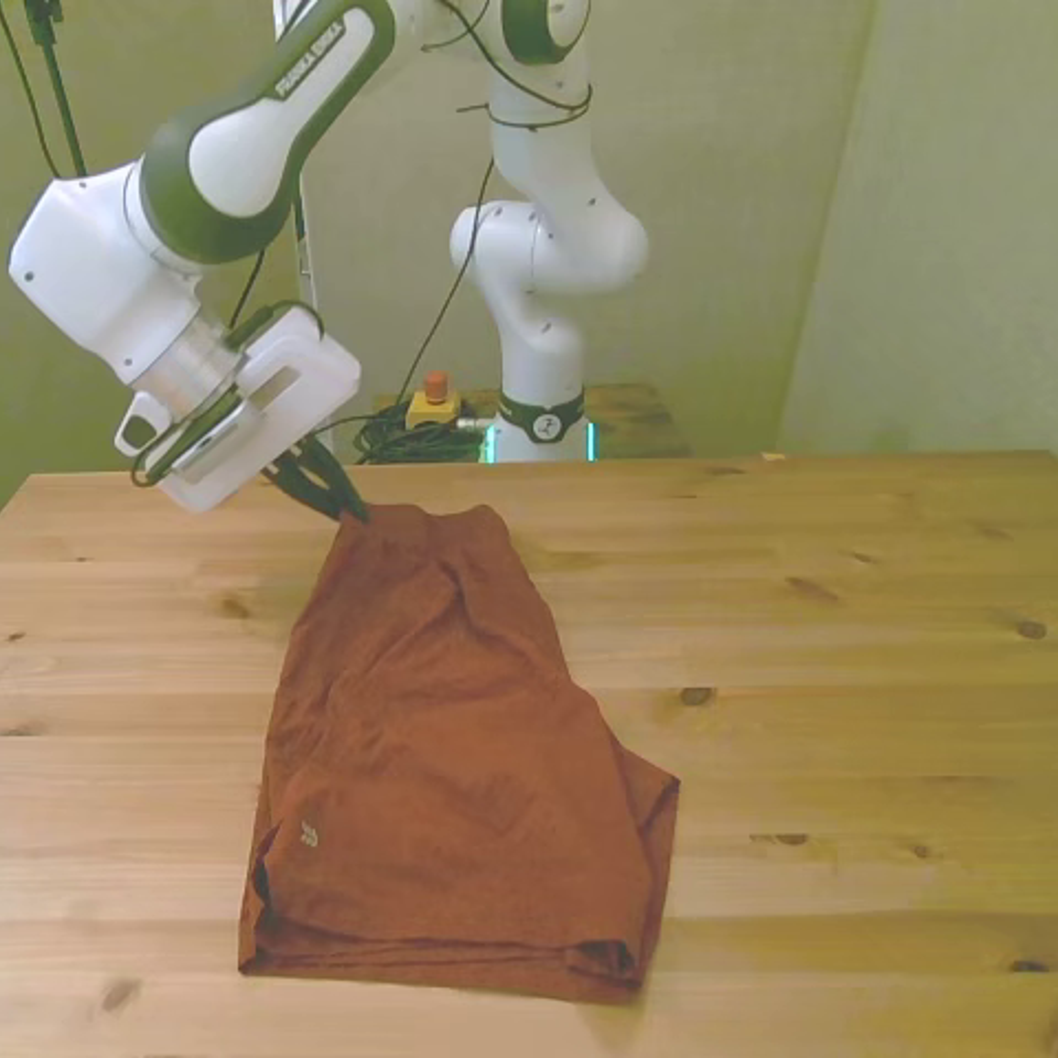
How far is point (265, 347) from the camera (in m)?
0.661
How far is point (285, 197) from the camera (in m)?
0.597
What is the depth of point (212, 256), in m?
0.590
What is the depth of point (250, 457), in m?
0.723
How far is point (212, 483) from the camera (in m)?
0.742
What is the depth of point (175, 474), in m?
0.738
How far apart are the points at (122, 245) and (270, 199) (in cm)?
12.2
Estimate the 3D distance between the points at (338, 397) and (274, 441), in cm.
6.9
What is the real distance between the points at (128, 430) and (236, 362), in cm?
10.5
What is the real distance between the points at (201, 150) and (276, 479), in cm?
27.4
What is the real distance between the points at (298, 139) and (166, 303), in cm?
15.1
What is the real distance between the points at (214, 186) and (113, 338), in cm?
14.3
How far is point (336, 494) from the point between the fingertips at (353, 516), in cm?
3.6
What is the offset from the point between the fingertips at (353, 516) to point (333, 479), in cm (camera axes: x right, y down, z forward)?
-1.5, -3.2, -3.1
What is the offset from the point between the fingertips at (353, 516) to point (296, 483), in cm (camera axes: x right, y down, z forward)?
-4.7, -2.8, -3.3
